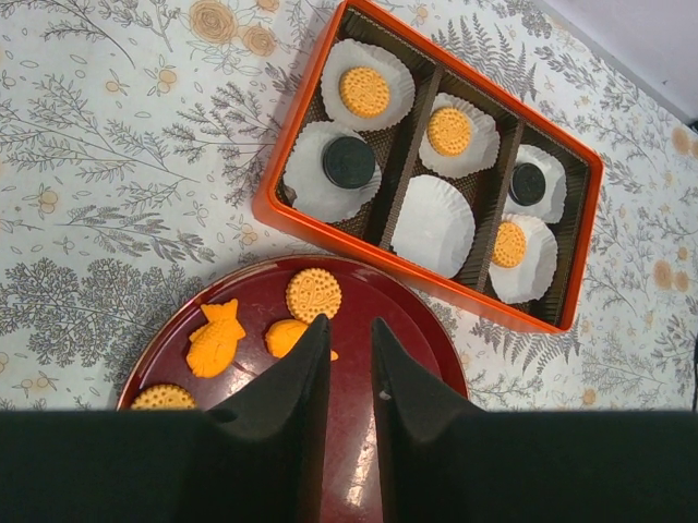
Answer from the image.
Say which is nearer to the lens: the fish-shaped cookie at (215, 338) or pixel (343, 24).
The fish-shaped cookie at (215, 338)

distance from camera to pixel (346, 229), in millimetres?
417 millimetres

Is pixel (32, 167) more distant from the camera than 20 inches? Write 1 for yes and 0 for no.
0

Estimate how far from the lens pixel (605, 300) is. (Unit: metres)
0.56 metres

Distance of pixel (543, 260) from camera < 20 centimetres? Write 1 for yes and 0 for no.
0

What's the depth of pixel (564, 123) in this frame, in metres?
0.56 metres

